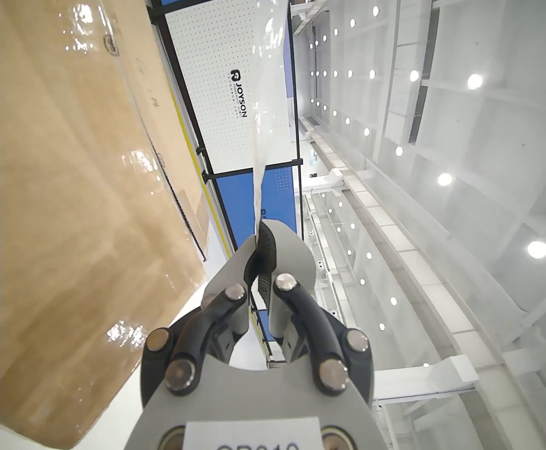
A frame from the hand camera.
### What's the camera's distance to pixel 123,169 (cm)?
about 10.3 centimeters

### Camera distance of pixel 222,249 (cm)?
about 267.7 centimeters

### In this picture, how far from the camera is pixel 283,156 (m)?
about 2.310 meters

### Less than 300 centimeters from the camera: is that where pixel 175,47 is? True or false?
true

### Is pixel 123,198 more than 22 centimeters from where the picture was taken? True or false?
false

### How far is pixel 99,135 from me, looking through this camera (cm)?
about 9.2 centimeters

